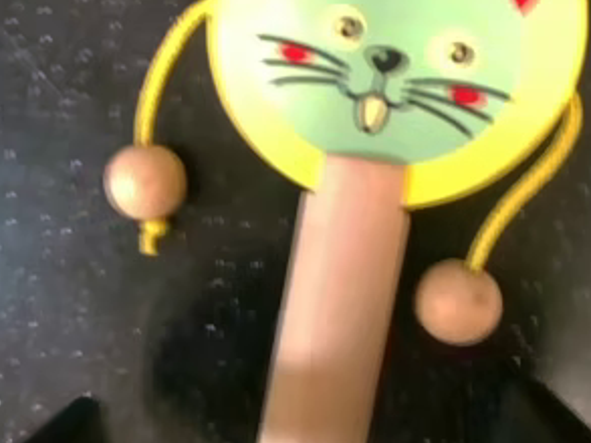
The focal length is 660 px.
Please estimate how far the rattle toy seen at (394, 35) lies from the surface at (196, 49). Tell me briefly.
About 3.2 cm.
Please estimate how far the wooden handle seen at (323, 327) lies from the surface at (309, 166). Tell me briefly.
About 2.2 cm.
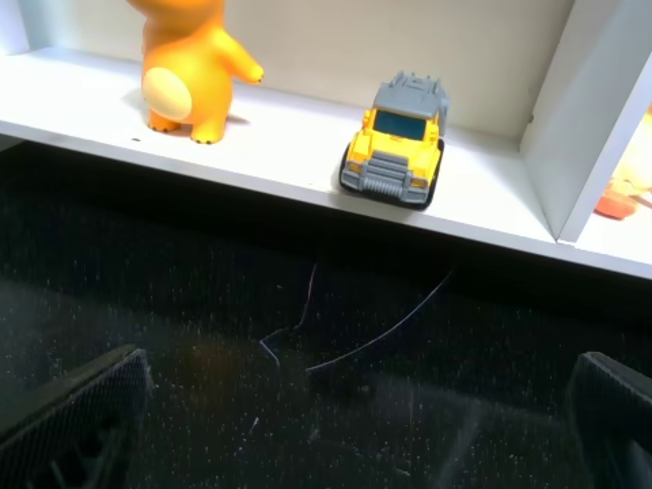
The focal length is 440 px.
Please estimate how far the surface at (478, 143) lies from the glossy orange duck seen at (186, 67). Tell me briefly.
About 26.4 cm.
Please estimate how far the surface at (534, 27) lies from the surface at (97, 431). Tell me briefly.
About 43.6 cm.
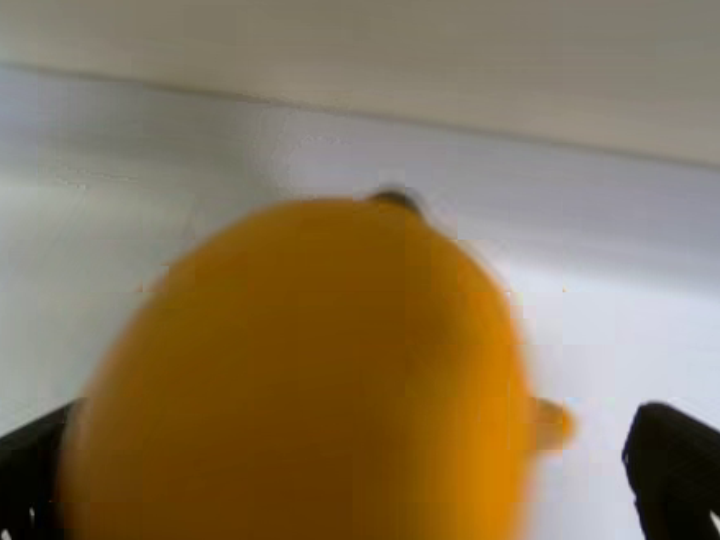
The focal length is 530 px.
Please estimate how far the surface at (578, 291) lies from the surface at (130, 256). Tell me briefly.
About 16.2 cm.
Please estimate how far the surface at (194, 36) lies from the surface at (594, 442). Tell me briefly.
About 20.3 cm.
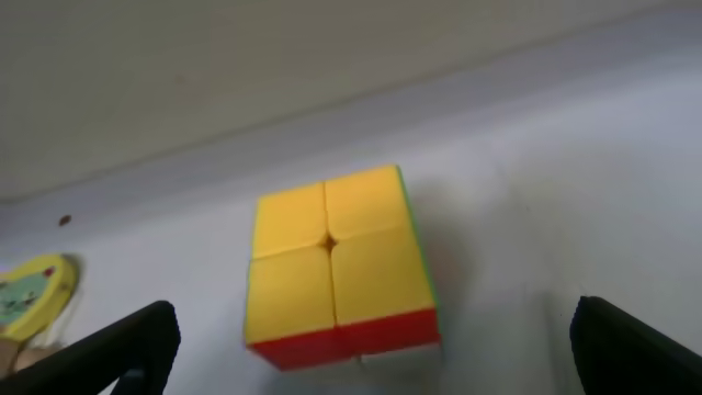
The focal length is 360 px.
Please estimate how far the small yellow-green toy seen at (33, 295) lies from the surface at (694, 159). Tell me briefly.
About 31.7 cm.
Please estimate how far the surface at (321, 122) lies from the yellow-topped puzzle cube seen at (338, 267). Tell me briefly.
About 14.2 cm.
